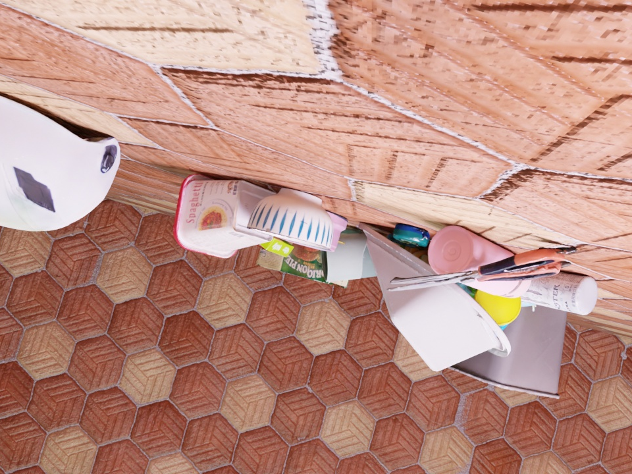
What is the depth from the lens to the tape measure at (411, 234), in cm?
88.0
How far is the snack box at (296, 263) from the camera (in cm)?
128.3
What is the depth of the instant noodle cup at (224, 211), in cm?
89.5
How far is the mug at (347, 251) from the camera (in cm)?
109.9
